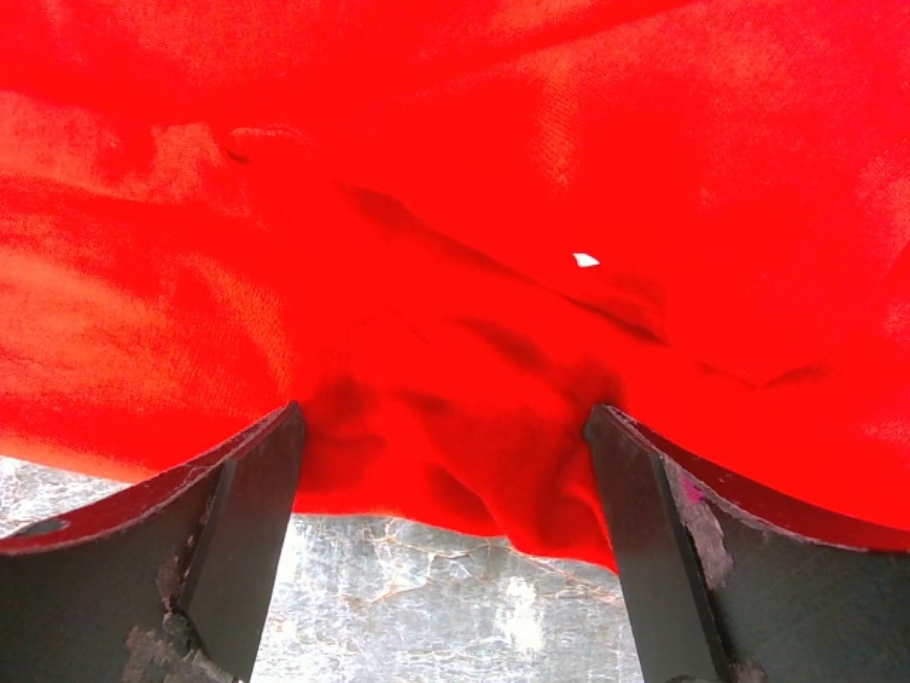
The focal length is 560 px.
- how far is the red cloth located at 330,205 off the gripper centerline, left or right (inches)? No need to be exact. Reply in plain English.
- The side offset from the fingertips to the red cloth located at 330,205 works out to 1 in left.
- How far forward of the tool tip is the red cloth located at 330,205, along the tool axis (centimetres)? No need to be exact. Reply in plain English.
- In the gripper's forward direction, the gap from the tips to the red cloth located at 330,205 measures 4 cm.
